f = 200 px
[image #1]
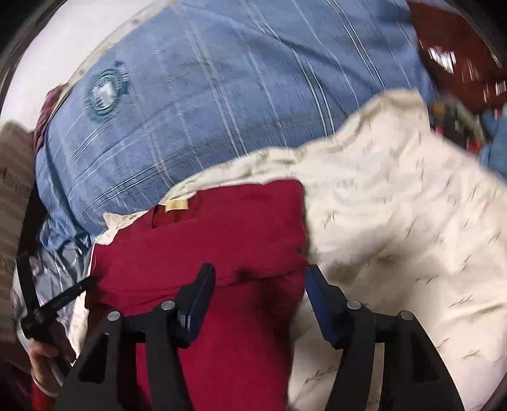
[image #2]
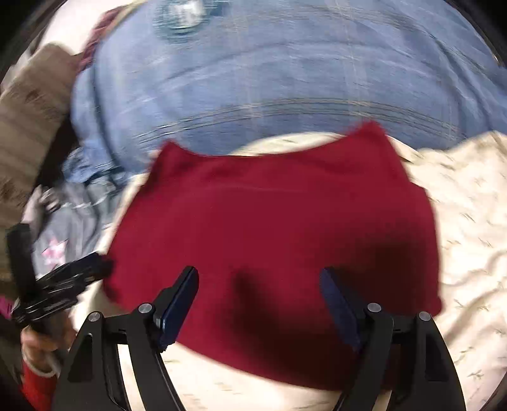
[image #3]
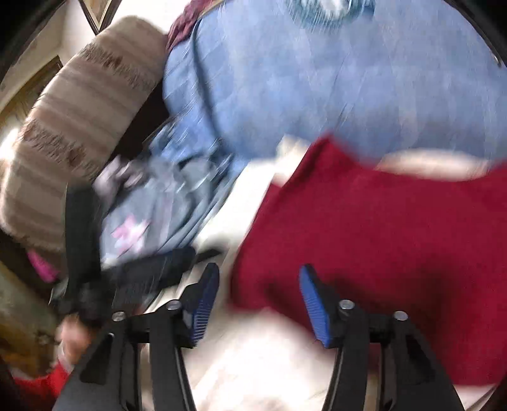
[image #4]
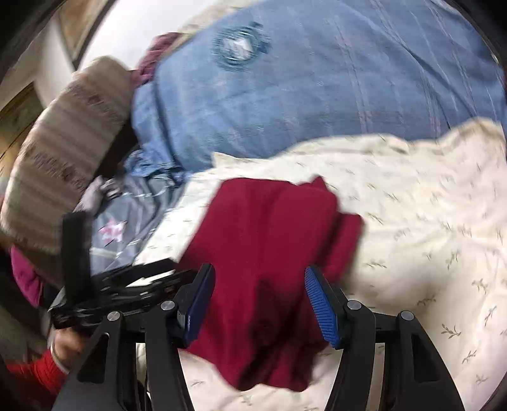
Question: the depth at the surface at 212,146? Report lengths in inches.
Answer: About 19.3 inches.

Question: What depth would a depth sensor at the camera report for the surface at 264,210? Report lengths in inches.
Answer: About 8.6 inches.

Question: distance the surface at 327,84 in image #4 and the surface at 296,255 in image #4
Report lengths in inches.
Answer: About 13.7 inches.

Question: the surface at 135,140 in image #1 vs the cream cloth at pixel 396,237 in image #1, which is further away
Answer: The surface at 135,140 in image #1.

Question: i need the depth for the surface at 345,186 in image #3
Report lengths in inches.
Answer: About 8.2 inches.

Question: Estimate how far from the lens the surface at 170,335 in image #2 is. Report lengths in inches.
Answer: About 2.6 inches.

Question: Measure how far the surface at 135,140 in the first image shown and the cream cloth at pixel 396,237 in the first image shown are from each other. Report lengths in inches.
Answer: About 17.5 inches.

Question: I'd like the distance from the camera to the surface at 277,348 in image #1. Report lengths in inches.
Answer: About 4.8 inches.

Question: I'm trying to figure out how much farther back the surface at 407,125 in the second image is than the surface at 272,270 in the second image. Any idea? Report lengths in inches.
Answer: About 1.7 inches.

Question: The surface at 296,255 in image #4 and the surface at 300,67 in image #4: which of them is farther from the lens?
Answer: The surface at 300,67 in image #4.

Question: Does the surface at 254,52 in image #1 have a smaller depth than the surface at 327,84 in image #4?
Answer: Yes.

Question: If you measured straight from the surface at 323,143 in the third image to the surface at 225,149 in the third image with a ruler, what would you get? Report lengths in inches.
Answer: About 10.6 inches.

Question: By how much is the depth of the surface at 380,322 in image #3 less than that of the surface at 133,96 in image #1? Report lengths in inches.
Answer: 8.3 inches.

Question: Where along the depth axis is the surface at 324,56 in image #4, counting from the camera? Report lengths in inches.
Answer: About 10.9 inches.

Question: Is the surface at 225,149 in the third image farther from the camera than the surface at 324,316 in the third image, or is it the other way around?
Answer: The surface at 225,149 in the third image.

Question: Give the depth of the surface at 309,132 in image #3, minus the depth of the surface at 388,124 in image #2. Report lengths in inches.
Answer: 4.0 inches.

